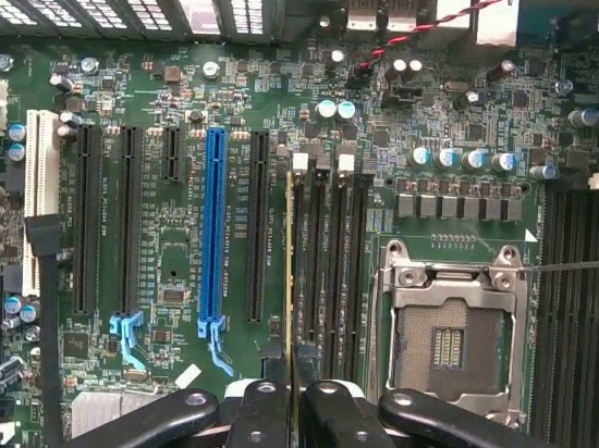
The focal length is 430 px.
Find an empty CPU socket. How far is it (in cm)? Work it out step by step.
Position in the image: (448, 341)
Edge pixels: (392, 328), (523, 334)
Size in the image = √((523 - 392)² + (334 - 328)²) = 131 px
True size ≈ 6.6 cm
Depth = focal length · true size / size in the image = 430 · 6.6 / 131 = 21.7 cm
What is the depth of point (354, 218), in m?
0.206
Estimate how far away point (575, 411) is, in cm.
20.9
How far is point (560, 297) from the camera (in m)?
0.209
